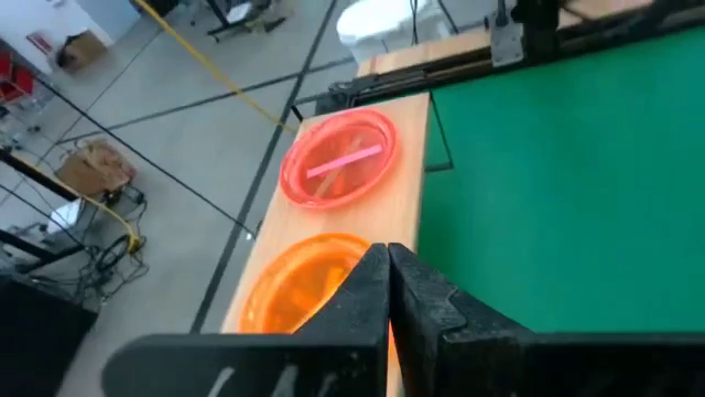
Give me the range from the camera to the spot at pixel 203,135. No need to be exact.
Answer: Looks like 277 centimeters.
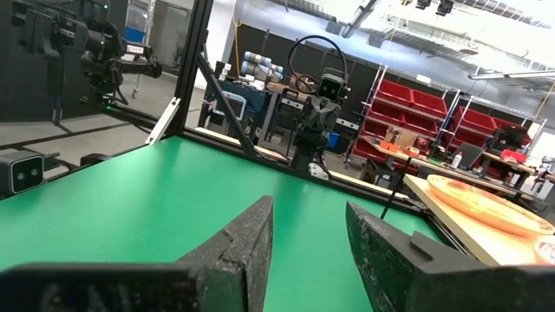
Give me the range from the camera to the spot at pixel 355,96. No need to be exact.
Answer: Looks like 398 centimeters.
